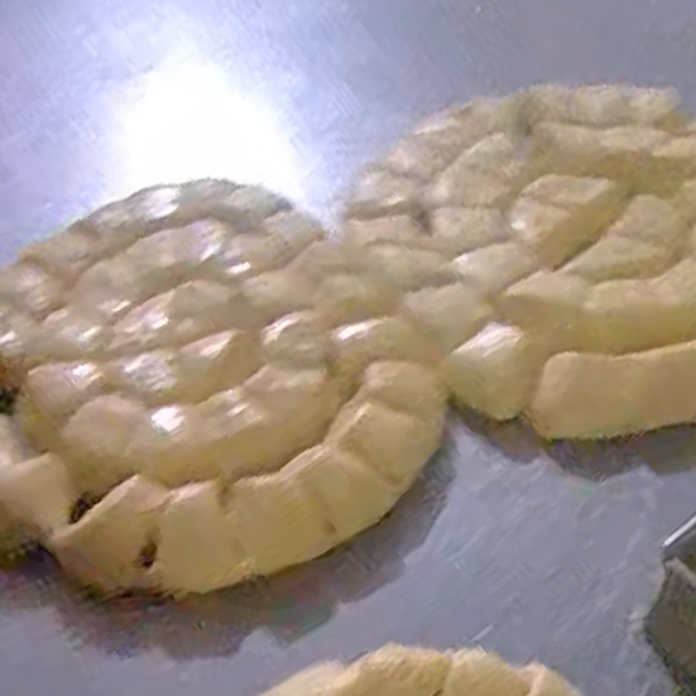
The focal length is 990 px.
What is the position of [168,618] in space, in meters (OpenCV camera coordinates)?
(-0.085, 0.127, 0.462)

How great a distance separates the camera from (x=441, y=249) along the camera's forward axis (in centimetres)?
61.0

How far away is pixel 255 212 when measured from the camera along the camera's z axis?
0.65m

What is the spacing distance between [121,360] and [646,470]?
28.5 cm

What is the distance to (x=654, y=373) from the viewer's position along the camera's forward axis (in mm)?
536

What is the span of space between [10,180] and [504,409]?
30.5 centimetres

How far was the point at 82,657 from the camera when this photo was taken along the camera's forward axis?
0.45 m

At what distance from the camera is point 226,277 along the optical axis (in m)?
0.59

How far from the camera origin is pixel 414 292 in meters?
0.58

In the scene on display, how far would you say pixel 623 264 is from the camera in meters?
0.60

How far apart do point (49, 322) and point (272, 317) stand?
0.13 meters

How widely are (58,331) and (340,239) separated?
179 millimetres

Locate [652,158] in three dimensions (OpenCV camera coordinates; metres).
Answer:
(0.201, -0.125, 0.662)

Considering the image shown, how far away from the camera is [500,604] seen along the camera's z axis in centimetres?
46.4

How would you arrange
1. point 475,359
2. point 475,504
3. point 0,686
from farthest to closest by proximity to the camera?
point 475,359
point 475,504
point 0,686

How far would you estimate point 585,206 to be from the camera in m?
0.63

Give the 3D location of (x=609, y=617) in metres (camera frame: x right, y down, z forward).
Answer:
(0.123, 0.126, 0.459)

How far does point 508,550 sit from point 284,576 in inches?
4.34

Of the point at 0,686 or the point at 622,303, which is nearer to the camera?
the point at 0,686

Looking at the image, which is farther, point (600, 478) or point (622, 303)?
point (622, 303)

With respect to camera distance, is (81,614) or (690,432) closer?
(81,614)

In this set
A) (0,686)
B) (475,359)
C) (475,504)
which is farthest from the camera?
(475,359)

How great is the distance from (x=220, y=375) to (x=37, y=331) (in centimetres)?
11.9
